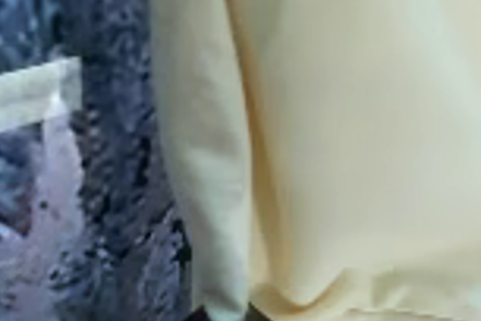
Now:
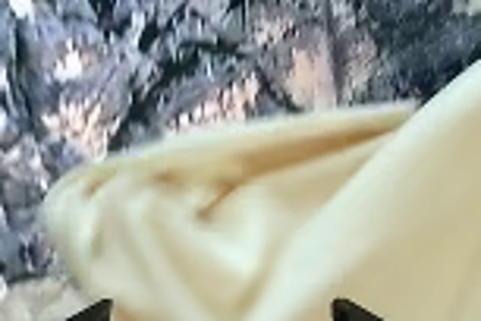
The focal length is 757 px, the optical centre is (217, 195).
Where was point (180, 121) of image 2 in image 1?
out of view
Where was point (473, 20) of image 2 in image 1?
out of view
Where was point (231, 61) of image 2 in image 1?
out of view
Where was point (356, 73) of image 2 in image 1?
out of view
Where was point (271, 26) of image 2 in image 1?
out of view
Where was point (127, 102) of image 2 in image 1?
out of view
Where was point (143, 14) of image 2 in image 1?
out of view
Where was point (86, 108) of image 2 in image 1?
out of view
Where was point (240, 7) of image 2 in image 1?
out of view
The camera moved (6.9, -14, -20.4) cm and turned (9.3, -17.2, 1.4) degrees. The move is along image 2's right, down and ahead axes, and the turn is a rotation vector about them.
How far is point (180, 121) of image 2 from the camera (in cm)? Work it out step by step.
Match in image 1: out of view, so can't triangulate
Depth ≈ 35.0 cm
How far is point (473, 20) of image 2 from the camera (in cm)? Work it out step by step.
Match in image 1: out of view, so can't triangulate
Depth ≈ 40.9 cm
